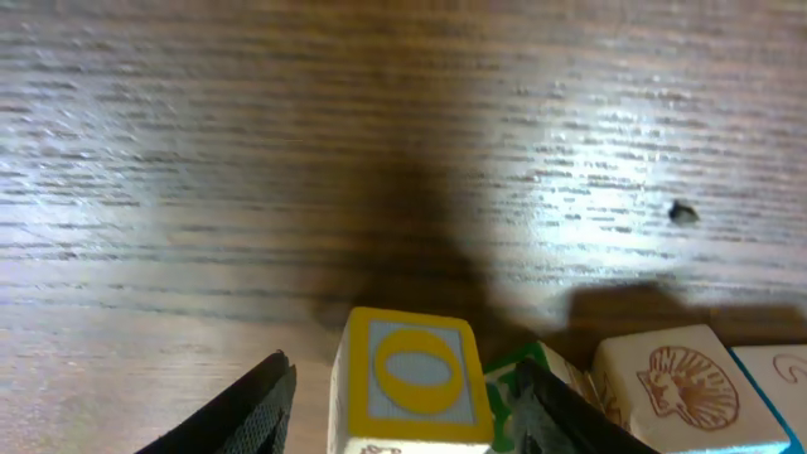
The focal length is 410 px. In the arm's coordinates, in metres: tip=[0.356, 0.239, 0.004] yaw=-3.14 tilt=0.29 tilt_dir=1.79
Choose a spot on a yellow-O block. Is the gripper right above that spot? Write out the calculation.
Yellow-O block: pixel (410, 366)
Spot straight below the gripper: (396, 331)
Offset right in the image ~ 0.002 m
Offset up in the image ~ 0.013 m (measured in the arm's xy plane; from this camera angle, the point appears below the landing spot)
Image right, in the arm's axes = (cos(yaw), sin(yaw)) = (cos(-3.14), sin(-3.14)) = (-1.000, -0.002)
Image up, in the arm's axes = (-sin(yaw), cos(yaw)) = (0.002, -1.000)
Move = offset right * image right + offset up * image up = 0.002 * (-1.000, -0.002) + 0.013 * (0.002, -1.000) = (-0.002, -0.013) m
Target = tip + move = (0.356, 0.239) + (-0.002, -0.013) = (0.354, 0.226) m
Distance to move = sqrt((-0.002)**2 + (-0.013)**2) = 0.013 m
Lined up (within 0.02 m)? 0.013 < 0.02, so yes
